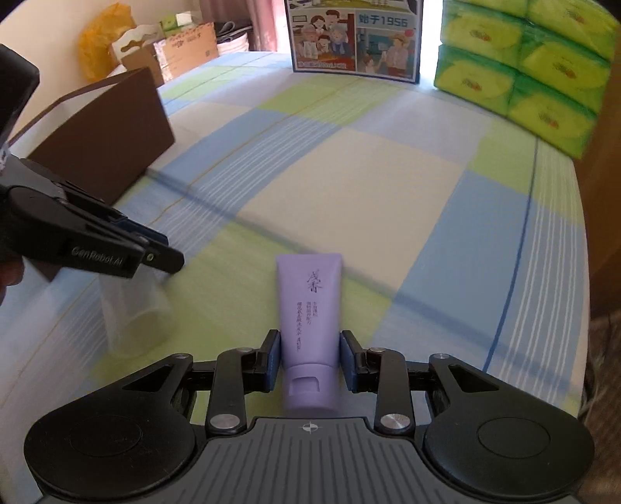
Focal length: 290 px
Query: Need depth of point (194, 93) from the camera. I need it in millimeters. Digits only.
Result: 442
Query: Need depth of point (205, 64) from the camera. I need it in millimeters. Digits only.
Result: 564
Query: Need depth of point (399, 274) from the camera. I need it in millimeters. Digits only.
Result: 192
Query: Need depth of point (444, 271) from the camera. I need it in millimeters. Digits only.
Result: 190
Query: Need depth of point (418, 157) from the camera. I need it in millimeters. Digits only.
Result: 266
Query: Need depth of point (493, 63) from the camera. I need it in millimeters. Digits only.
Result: 272
